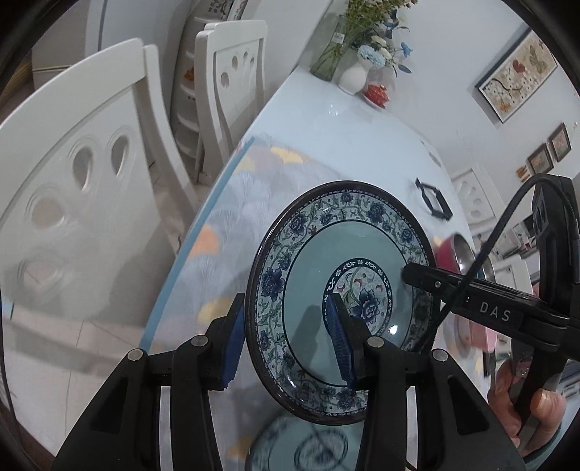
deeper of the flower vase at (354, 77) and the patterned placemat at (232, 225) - The flower vase
